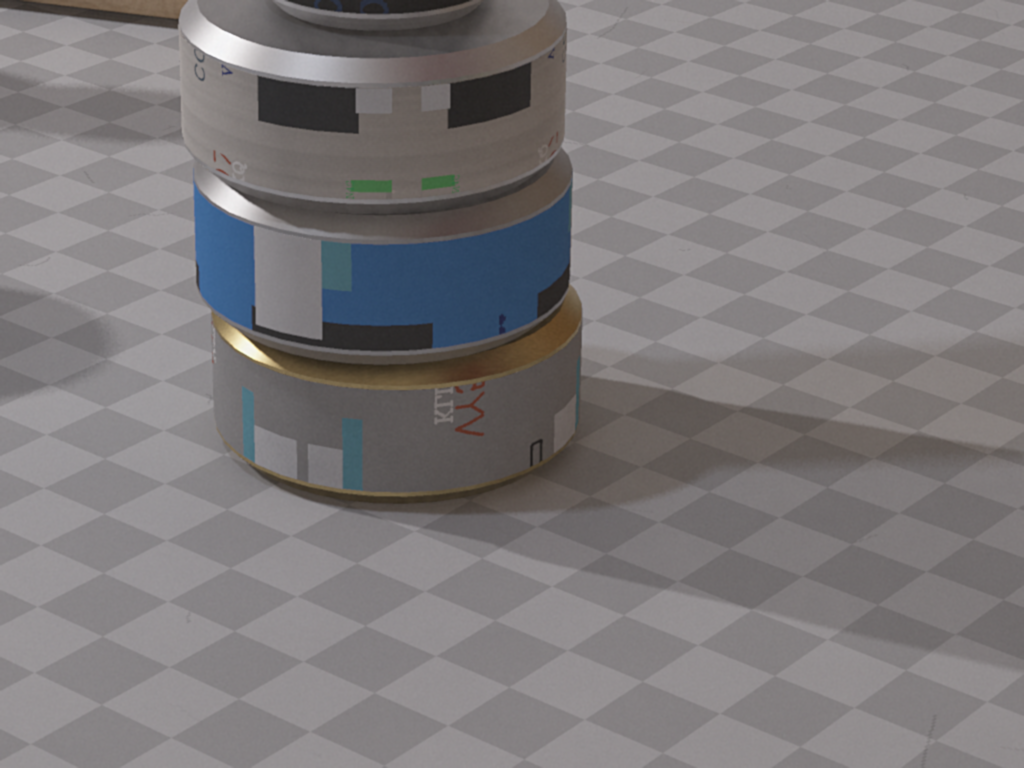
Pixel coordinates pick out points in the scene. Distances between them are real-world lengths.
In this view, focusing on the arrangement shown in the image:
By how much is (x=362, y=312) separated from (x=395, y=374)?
0.018m

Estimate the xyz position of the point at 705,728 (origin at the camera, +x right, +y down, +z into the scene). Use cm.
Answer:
(3.8, 6.8, 62.6)

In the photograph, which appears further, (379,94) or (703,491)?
(703,491)

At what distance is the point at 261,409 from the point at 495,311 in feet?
0.191

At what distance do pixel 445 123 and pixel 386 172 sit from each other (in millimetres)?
16

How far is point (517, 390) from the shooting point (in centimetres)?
70.5

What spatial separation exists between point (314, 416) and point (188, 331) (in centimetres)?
10.1

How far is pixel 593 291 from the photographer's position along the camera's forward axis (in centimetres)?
81.8

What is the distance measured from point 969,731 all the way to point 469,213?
0.507 ft

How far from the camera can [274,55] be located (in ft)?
2.190

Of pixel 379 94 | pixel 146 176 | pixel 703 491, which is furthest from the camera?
pixel 146 176

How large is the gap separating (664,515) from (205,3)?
5.94 inches

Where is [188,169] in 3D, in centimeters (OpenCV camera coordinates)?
(-9.0, -6.0, 88.9)

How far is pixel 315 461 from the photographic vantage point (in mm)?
705

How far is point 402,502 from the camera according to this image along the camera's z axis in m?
0.709

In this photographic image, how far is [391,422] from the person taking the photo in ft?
2.286

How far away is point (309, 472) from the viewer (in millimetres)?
706

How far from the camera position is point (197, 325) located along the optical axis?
795mm

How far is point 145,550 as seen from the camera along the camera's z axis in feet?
2.260

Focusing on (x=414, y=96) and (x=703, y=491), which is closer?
(x=414, y=96)

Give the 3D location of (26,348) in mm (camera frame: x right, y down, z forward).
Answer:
(-119, -9, 781)

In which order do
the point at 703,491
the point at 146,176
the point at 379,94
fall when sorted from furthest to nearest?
the point at 146,176 > the point at 703,491 > the point at 379,94
